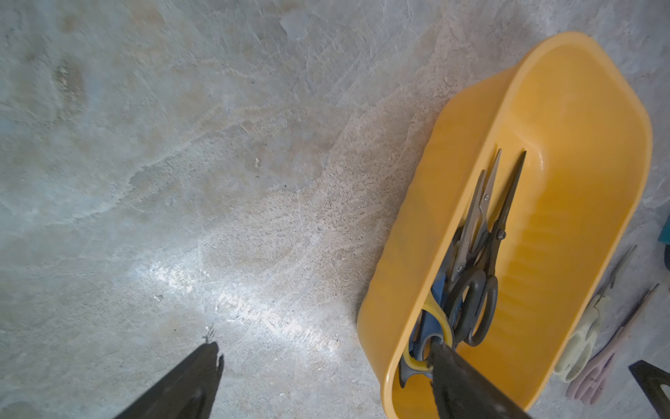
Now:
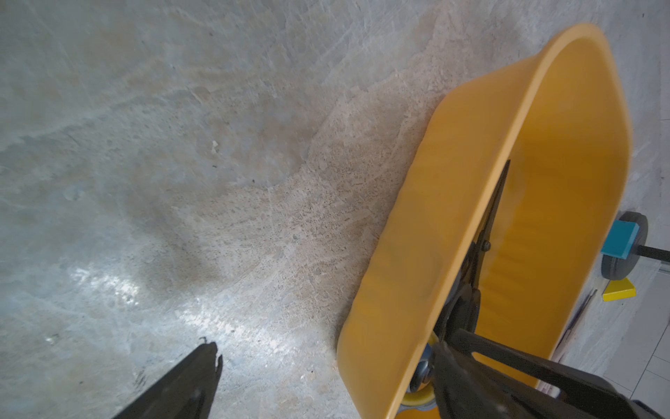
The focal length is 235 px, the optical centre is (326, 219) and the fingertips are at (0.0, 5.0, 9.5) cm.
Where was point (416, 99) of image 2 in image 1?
[421, 106]
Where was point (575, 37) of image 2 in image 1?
[554, 45]
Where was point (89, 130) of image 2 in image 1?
[178, 158]
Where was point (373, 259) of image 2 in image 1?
[386, 247]
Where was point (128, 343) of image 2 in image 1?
[202, 305]
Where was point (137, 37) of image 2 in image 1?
[206, 93]
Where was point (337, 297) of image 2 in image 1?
[356, 278]
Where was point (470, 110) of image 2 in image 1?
[463, 114]
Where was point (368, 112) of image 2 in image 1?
[377, 123]
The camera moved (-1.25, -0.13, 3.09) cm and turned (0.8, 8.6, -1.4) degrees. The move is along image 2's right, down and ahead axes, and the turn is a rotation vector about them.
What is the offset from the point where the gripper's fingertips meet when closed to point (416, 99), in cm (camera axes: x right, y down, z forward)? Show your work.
Match in image 1: (421, 106)
Lens distortion: small
With the camera's turn undone = (421, 106) rotated by (-0.8, -8.6, 1.4) degrees = (384, 117)
Disparity in x = 384 - 416 = -32 px
Pixels from centre = 384 - 326 = 58 px
Depth = (focal length × move right - pixels from centre × move ahead) / disparity = (235 × (-1.25) - 58 × 3.09) / (-32) = (-293.75 - 179.22) / (-32) = -472.97 / (-32) = 14.8 cm
Right of the camera ≈ 5.7 cm
Down from the camera ≈ -7.1 cm
Offset = (right, down, depth) - fingertips = (5.7, -7.1, 14.8) - (0.0, 5.0, 9.5) = (5.7, -12.1, 5.3) cm
Would the fingertips close on that exact spot? no
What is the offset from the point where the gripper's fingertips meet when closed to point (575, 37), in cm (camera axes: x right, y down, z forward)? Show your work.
Match in image 1: (554, 45)
Lens distortion: small
With the camera's turn undone = (554, 45) rotated by (-0.8, -8.6, 1.4) degrees = (496, 75)
Disparity in x = 496 - 575 = -79 px
Pixels from centre = 496 - 326 = 170 px
Depth = (focal length × move right - pixels from centre × move ahead) / disparity = (235 × (-1.25) - 170 × 3.09) / (-79) = (-293.75 - 525.3) / (-79) = -819.05 / (-79) = 10.4 cm
Right of the camera ≈ 11.0 cm
Down from the camera ≈ -7.6 cm
Offset = (right, down, depth) - fingertips = (11.0, -7.6, 10.4) - (0.0, 5.0, 9.5) = (11.0, -12.6, 0.9) cm
Would the fingertips close on that exact spot? no
